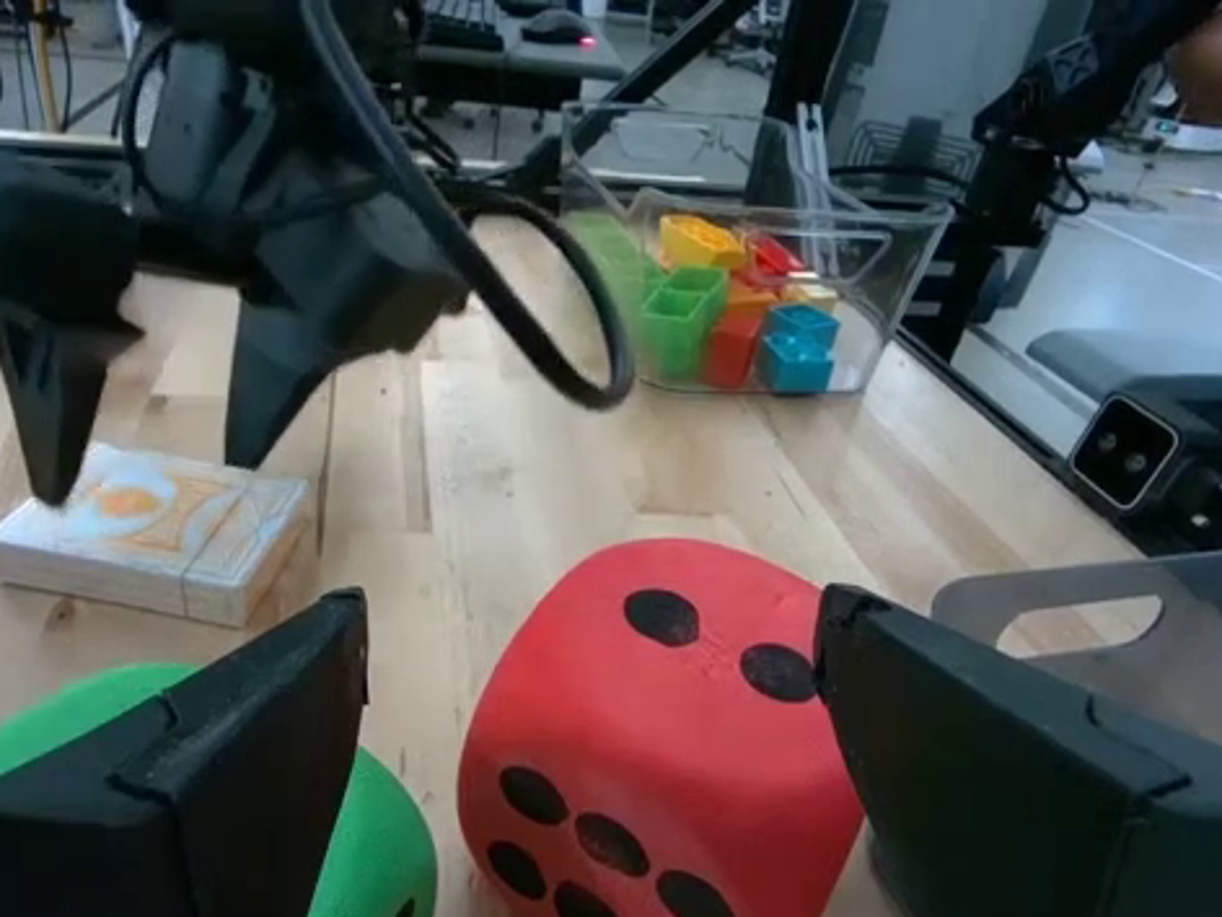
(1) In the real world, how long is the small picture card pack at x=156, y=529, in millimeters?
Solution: 100 millimeters
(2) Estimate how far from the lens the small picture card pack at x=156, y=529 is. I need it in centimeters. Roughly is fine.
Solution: 30 centimeters
